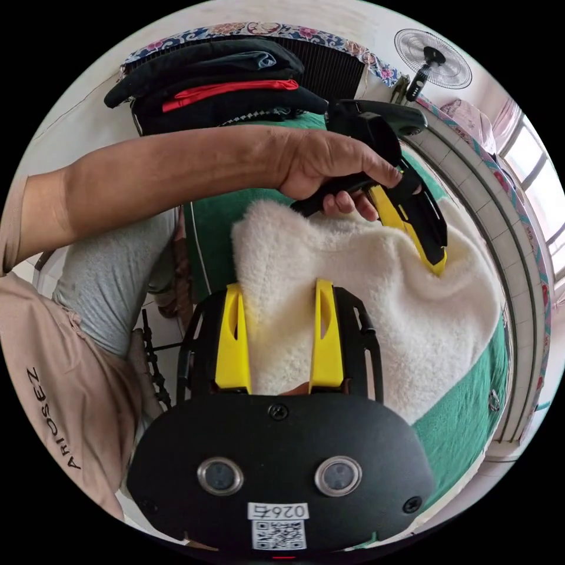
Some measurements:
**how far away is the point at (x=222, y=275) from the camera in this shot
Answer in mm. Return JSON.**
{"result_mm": 181}

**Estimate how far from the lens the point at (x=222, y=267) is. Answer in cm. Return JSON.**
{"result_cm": 18.3}

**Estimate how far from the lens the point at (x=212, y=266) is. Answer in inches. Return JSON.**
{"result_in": 7.2}

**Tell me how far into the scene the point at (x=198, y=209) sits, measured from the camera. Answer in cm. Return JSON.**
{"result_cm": 20.5}

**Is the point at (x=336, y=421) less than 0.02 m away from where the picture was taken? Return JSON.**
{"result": false}

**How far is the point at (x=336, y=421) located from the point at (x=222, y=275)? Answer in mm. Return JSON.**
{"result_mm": 174}

